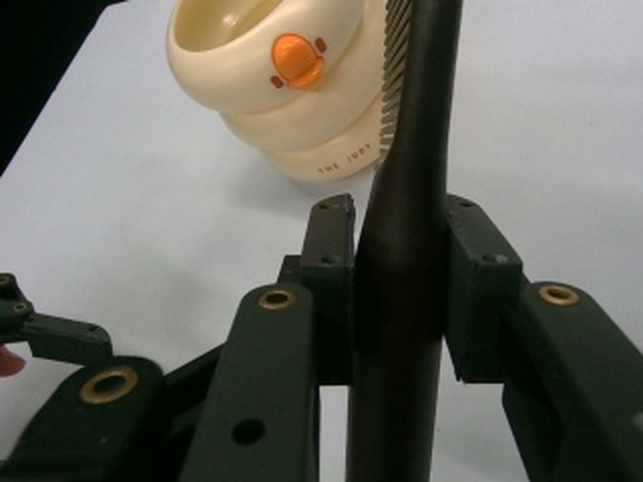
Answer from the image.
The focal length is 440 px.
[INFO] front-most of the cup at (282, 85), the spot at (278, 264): The cup at (282, 85).
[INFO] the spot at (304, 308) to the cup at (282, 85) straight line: 13.4 cm.
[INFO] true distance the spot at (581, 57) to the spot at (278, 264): 19.1 cm.
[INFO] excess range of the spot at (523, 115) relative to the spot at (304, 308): 13.5 cm.
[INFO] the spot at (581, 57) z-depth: 20.4 cm.
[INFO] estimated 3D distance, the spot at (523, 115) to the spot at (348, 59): 9.1 cm.
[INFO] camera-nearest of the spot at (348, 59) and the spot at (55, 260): The spot at (348, 59).
